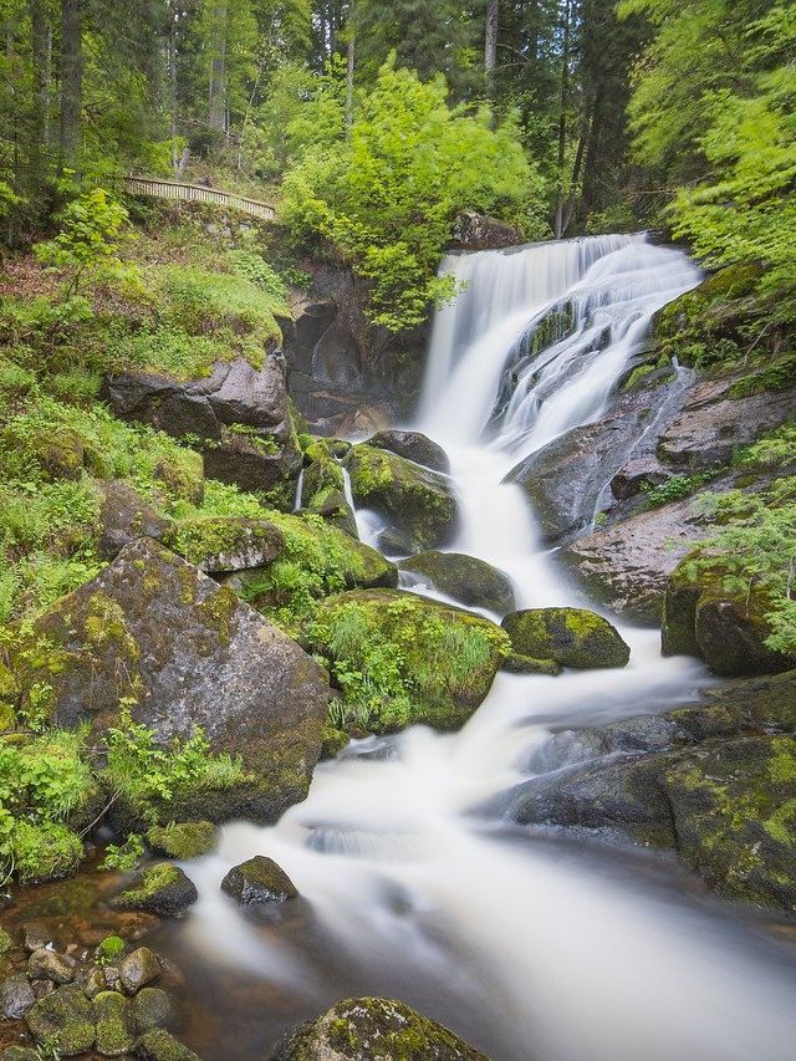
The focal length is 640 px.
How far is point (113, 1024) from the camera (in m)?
2.887
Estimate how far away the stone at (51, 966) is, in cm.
310.9
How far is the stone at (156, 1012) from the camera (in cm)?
307.2
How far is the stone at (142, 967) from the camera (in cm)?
322.5
